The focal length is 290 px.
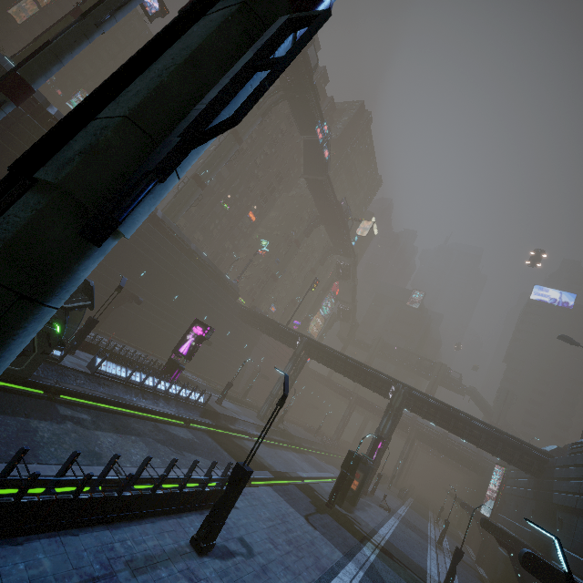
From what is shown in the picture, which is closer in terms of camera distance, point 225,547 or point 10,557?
point 10,557

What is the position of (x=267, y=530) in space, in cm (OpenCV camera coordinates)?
(-100, 994, 1212)

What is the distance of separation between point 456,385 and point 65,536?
268 ft

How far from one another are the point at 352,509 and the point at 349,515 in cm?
240

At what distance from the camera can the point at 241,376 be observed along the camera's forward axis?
52.7 m

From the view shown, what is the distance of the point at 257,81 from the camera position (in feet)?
12.0

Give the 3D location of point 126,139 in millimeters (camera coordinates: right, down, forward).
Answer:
(-1562, -1433, 2754)

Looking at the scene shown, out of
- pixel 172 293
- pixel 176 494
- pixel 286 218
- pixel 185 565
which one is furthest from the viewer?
pixel 286 218

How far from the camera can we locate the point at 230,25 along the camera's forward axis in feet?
10.6

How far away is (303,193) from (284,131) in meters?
16.9

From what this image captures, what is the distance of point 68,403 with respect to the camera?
14.6 meters

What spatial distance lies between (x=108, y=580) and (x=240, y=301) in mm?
57159

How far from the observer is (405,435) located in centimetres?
7669

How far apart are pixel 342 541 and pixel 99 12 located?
96.3 ft

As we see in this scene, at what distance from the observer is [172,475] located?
1252 centimetres

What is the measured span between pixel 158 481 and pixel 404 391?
2943 cm

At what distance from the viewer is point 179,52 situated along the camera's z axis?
3.23 metres

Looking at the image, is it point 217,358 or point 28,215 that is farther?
point 217,358

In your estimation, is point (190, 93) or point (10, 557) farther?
point (10, 557)

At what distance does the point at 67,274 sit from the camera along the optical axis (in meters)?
2.71

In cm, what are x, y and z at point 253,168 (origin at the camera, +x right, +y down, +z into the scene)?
(-685, -2236, 5281)

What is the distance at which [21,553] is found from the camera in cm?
567

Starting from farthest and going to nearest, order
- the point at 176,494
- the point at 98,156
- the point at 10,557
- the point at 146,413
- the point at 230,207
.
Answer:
the point at 230,207 > the point at 146,413 > the point at 176,494 > the point at 10,557 > the point at 98,156
